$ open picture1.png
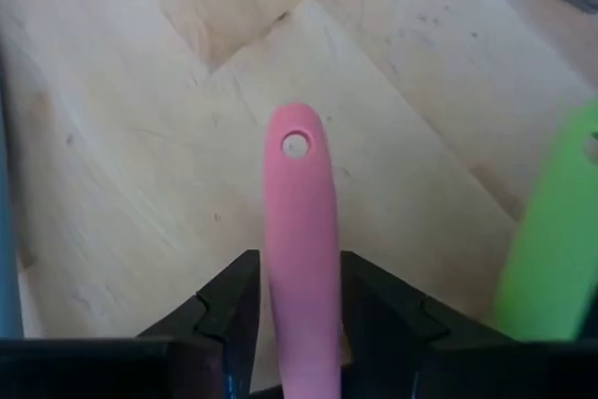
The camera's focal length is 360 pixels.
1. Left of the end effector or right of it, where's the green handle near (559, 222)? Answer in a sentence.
The green handle near (559, 222) lies to the gripper's right.
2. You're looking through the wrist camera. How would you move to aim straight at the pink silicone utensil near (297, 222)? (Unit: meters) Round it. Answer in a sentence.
The end effector points straight at the pink silicone utensil near (297, 222) after shifting 0.00 m left and 0.02 m up.
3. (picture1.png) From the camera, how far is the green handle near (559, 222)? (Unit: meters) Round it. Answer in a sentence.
The camera is separated from the green handle near (559, 222) by 0.07 m.
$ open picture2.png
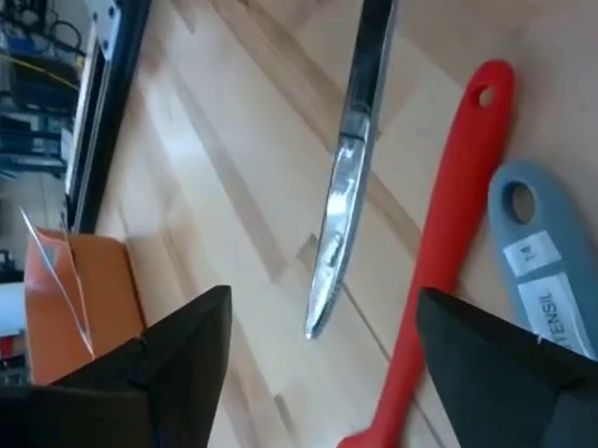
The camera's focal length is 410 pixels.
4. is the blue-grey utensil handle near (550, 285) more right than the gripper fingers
yep
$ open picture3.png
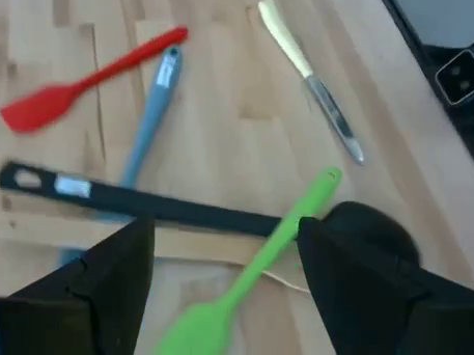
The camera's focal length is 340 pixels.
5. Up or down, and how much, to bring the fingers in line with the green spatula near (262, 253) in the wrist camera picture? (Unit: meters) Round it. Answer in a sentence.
Viewed through the wrist-mounted camera, the green spatula near (262, 253) is displaced vertically from the gripper's boresight by 0.09 m down.
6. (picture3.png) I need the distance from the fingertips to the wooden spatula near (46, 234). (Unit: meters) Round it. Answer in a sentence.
The distance from the fingertips to the wooden spatula near (46, 234) is 0.18 m.
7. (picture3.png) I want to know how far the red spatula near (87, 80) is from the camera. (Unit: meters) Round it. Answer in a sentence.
From where the picture was taken, the red spatula near (87, 80) is about 0.33 m away.
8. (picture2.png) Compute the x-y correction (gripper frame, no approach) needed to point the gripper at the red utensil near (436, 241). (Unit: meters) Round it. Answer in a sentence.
To point right at the red utensil near (436, 241), I need to shift 0.04 m right and 0.01 m up.
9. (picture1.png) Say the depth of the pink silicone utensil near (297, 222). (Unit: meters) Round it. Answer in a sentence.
The pink silicone utensil near (297, 222) is at a depth of 0.09 m.
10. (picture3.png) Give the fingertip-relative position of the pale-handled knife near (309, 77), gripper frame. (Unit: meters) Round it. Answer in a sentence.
In the tool frame, the pale-handled knife near (309, 77) is offset from the fingertips by 0.11 m right, 0.03 m up and 0.28 m forward.
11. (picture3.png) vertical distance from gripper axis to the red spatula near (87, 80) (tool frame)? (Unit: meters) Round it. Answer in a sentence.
The gripper's vertical error to the red spatula near (87, 80), expressed in its own frame, is 0.03 m up.
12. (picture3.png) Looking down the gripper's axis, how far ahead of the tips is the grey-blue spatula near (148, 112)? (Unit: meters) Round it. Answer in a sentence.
Only counting the approach direction, the grey-blue spatula near (148, 112) is forward of the fingertip plane by 0.21 m.
